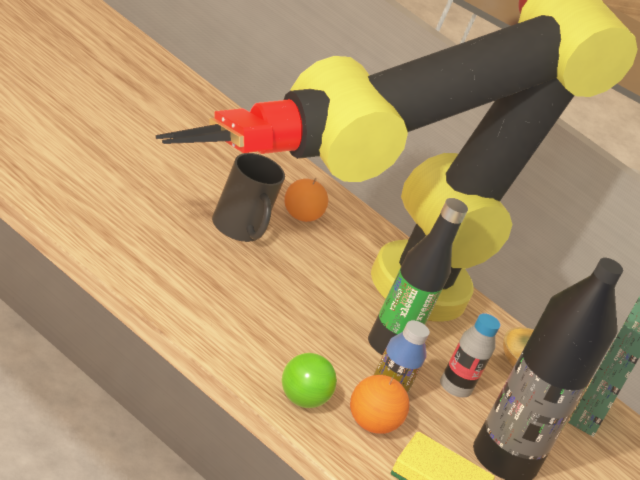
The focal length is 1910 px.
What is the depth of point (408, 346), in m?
2.33
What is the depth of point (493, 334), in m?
2.40
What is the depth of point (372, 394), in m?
2.29
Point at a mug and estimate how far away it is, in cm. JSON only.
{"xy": [248, 197], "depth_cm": 251.3}
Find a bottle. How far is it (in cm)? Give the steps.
Pixel: (470, 357)
Endpoints: (452, 393), (492, 316)
Size in pixels = √((492 − 452)² + (393 − 316)²) = 87 px
Actual size ≈ 11.5 cm
Distance = focal length × actual size ÷ size in pixels = 1910 × 11.5 ÷ 87 = 252.5 cm
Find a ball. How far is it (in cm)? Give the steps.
Pixel: (309, 380)
Endpoints: (289, 361), (327, 399)
Size in pixels = √((327 − 289)² + (399 − 361)²) = 54 px
Actual size ≈ 6.5 cm
Distance = focal length × actual size ÷ size in pixels = 1910 × 6.5 ÷ 54 = 229.9 cm
